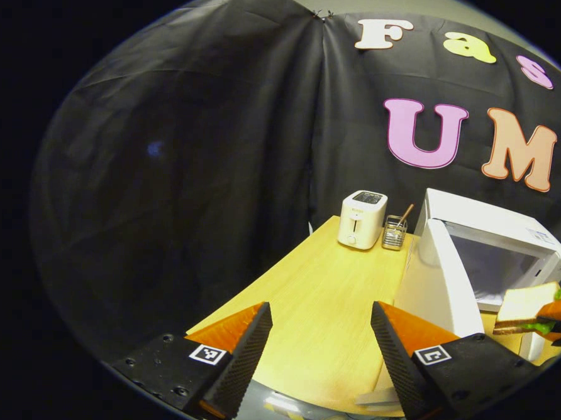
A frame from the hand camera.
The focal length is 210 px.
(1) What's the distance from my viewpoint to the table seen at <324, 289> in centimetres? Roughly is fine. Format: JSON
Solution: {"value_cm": 44}
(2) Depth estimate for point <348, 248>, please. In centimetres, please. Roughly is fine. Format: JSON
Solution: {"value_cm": 62}
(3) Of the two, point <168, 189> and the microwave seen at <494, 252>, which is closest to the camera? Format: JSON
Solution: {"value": "microwave seen at <494, 252>"}
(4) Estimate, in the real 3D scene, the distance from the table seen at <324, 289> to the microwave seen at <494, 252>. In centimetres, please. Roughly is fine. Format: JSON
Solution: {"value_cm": 40}
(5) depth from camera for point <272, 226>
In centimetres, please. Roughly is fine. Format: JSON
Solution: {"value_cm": 84}
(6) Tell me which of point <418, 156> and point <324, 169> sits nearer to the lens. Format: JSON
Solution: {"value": "point <418, 156>"}
